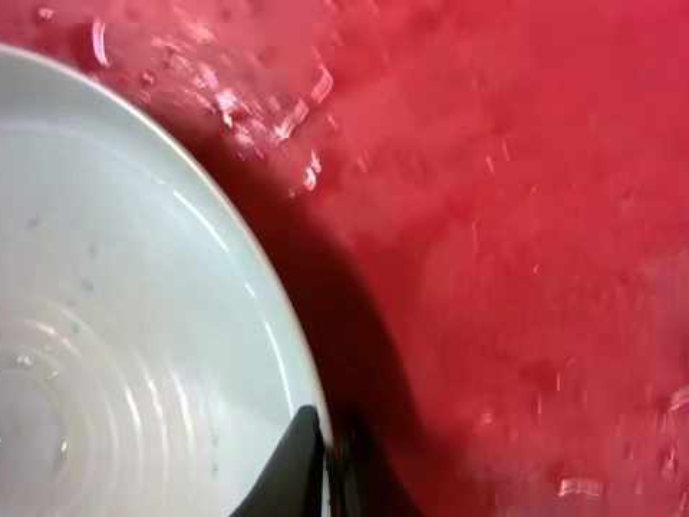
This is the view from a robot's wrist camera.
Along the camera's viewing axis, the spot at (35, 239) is eleven centimetres out.
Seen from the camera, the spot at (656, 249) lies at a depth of eight centimetres.
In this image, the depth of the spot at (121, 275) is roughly eleven centimetres.
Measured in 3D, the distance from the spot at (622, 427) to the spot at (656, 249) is three centimetres.
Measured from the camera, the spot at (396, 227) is ten centimetres away.
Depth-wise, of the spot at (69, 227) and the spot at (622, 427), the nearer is the spot at (622, 427).
